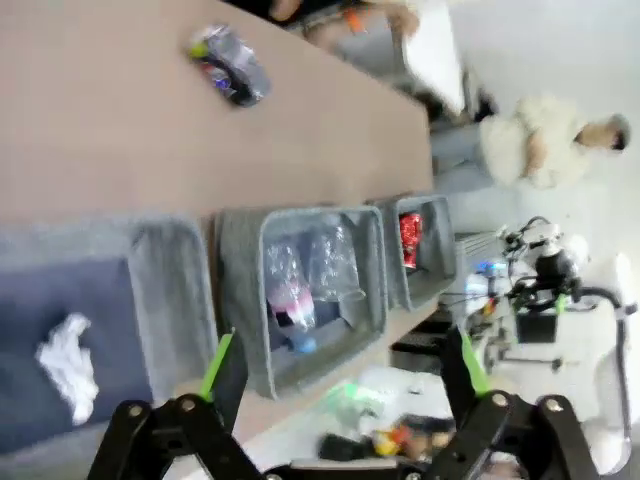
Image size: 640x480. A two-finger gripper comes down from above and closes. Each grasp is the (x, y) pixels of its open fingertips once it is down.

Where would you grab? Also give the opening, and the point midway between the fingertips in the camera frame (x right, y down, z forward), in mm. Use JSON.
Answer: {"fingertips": [[51, 393], [100, 375]], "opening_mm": 55, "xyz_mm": [-222, 126, 256]}

